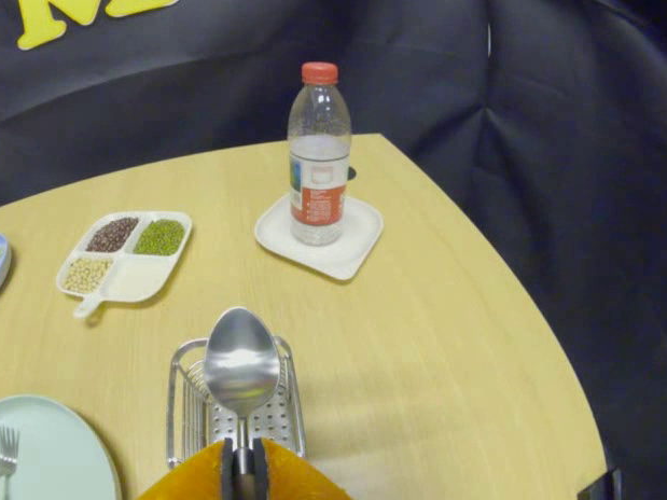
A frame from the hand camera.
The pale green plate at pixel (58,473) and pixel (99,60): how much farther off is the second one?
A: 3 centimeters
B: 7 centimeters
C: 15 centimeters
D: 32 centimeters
D: 32 centimeters
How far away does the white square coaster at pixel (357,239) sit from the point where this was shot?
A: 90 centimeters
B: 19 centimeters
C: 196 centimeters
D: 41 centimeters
D: 41 centimeters
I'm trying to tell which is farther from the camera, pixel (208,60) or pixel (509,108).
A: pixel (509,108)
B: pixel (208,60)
A: pixel (509,108)
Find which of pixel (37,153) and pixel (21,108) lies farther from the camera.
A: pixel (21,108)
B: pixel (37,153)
B: pixel (37,153)
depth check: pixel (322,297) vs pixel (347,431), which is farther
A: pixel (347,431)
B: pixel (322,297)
B: pixel (322,297)
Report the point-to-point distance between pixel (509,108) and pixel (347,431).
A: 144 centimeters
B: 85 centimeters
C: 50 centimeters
B: 85 centimeters
